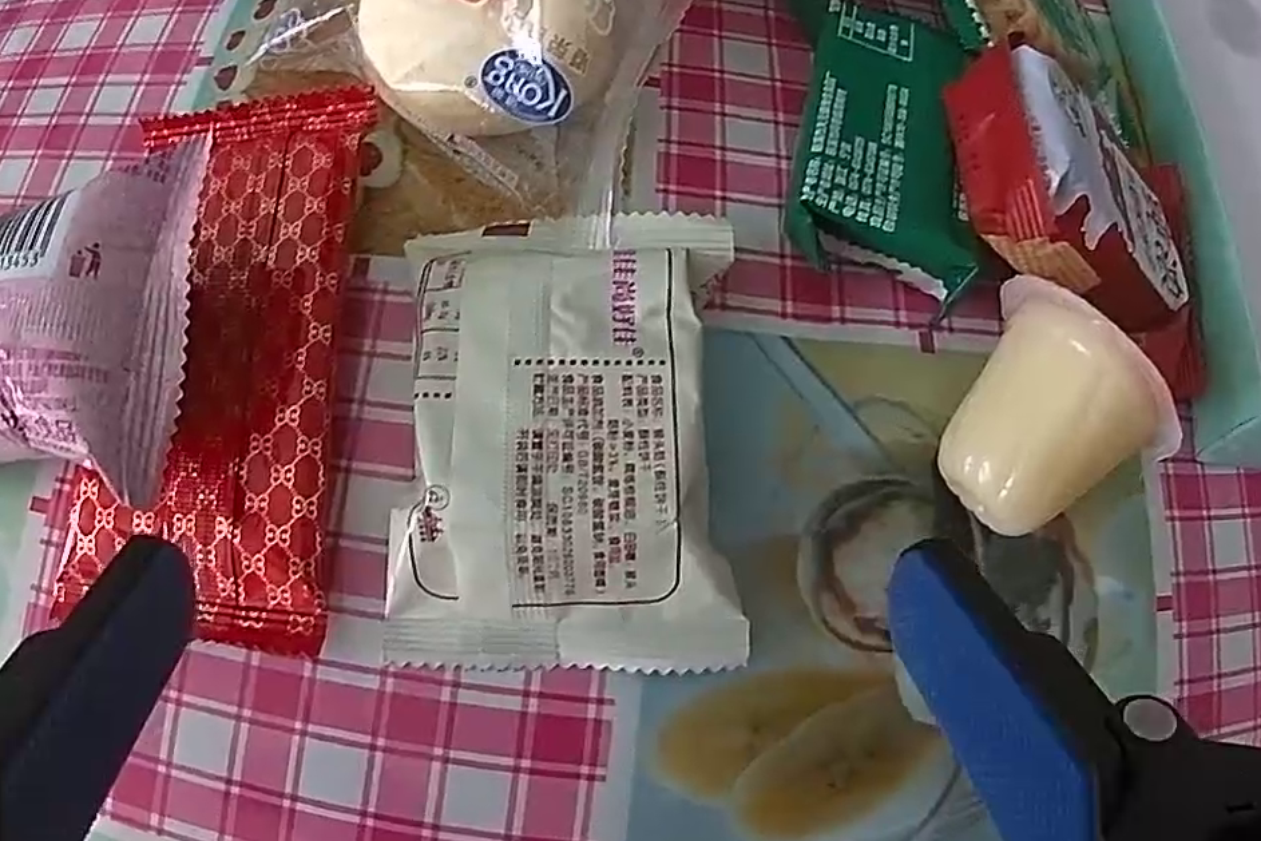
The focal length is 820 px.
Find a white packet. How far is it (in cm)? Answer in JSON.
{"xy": [551, 534], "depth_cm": 13.5}
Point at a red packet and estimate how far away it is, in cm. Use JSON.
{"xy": [246, 473], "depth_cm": 14.8}
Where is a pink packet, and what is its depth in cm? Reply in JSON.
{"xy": [31, 334], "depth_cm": 11.9}
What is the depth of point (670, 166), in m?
0.186
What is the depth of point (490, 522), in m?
0.137
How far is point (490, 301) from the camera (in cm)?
15.1
